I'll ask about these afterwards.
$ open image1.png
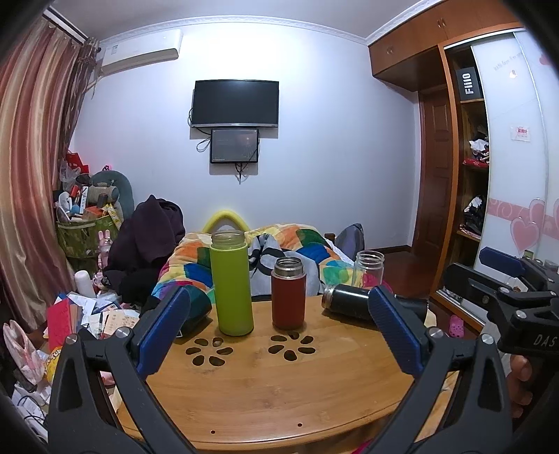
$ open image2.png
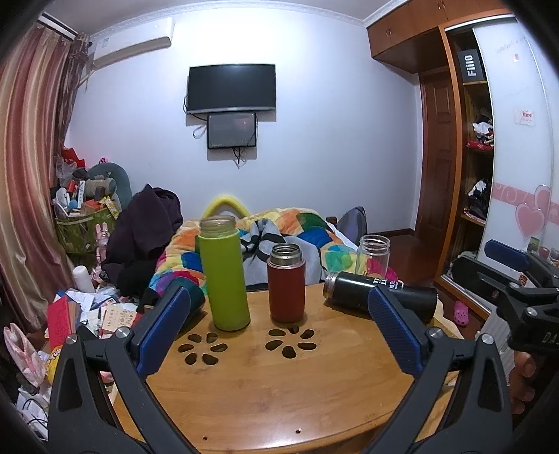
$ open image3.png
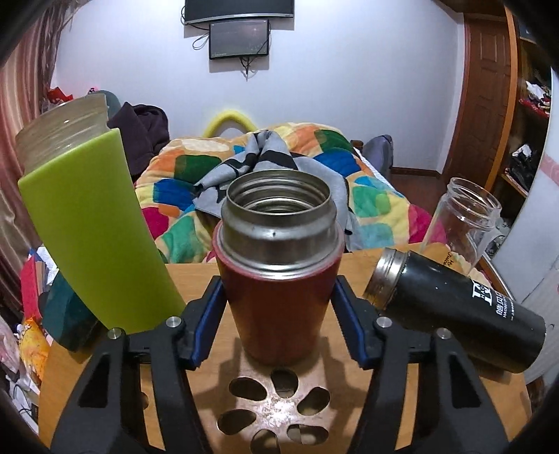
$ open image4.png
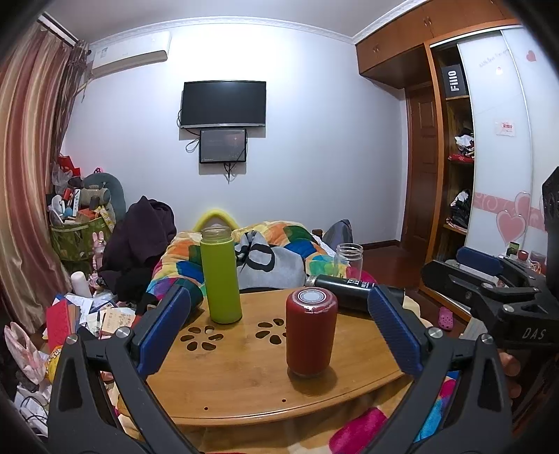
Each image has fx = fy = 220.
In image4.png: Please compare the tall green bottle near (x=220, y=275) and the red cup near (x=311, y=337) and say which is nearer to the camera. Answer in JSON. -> {"result": "red cup"}
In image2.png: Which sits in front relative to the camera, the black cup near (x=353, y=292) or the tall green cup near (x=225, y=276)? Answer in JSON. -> {"result": "tall green cup"}
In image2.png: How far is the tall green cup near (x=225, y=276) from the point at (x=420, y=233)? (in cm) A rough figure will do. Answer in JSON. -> {"result_cm": 262}
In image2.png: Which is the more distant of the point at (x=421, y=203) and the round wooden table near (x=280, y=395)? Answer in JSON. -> {"result": "point at (x=421, y=203)"}
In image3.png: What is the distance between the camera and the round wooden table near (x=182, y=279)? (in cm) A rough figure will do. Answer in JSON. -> {"result_cm": 21}
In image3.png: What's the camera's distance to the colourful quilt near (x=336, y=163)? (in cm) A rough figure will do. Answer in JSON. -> {"result_cm": 64}
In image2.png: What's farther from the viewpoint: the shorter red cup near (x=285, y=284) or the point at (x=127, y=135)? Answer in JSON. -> {"result": "point at (x=127, y=135)"}
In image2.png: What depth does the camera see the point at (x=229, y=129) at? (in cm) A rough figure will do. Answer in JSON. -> {"result_cm": 157}
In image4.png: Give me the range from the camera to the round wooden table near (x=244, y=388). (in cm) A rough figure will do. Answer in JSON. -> {"result_cm": 22}
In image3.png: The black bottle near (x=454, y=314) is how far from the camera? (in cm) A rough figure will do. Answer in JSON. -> {"result_cm": 11}
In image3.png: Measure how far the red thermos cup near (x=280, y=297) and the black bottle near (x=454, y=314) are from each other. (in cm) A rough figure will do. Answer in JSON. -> {"result_cm": 14}
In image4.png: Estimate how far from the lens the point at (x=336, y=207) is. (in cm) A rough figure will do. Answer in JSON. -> {"result_cm": 217}
